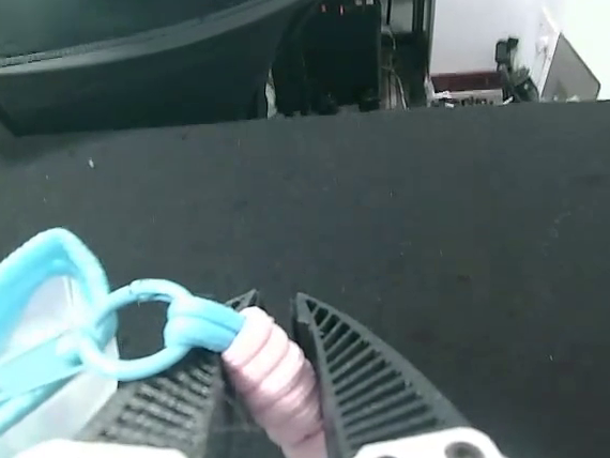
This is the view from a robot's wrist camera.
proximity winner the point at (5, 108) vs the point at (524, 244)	point at (524, 244)
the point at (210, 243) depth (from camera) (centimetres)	34.3
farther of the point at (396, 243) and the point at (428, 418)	point at (396, 243)
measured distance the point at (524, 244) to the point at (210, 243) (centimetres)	20.8
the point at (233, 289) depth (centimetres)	31.3
